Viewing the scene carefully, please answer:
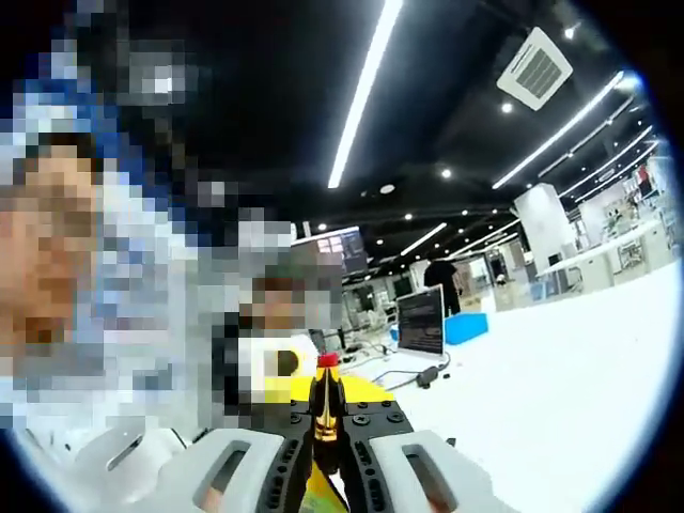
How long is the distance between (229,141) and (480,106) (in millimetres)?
3156

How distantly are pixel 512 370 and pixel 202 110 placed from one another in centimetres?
278.1

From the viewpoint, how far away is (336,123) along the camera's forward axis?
2149mm

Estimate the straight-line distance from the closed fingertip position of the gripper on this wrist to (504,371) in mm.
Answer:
529

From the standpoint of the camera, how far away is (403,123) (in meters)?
2.237

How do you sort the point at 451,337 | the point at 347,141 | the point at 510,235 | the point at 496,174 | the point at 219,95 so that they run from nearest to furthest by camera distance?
the point at 451,337, the point at 219,95, the point at 347,141, the point at 496,174, the point at 510,235

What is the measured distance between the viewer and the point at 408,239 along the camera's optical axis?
17.224 feet

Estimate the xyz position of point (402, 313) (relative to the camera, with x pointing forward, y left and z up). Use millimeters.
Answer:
(906, -301, -190)

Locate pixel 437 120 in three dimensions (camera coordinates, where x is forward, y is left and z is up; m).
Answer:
(2.179, -1.359, 1.891)

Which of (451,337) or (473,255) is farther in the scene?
(473,255)

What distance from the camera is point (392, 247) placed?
5.369m

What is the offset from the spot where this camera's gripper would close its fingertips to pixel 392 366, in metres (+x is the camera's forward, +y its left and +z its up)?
(0.665, -0.227, -0.321)

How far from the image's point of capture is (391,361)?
86.1cm

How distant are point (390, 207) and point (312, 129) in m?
2.300

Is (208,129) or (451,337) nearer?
(451,337)

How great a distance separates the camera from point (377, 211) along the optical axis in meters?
4.050

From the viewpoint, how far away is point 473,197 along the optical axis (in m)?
3.964

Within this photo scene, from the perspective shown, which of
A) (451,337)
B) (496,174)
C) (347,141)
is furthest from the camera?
(496,174)

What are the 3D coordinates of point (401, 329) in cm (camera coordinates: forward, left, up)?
(90.4, -29.9, -26.0)

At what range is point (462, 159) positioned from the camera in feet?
9.524

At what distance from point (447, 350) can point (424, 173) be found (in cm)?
322.8

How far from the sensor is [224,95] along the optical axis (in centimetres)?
150.3

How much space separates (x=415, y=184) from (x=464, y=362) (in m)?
3.496

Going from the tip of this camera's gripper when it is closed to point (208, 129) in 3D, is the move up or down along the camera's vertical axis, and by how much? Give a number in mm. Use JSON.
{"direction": "up", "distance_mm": 1542}

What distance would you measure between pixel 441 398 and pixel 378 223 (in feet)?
14.148

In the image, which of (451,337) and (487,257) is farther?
(487,257)

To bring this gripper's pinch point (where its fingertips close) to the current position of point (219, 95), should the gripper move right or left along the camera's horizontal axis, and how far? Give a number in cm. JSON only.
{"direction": "left", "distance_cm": 107.2}
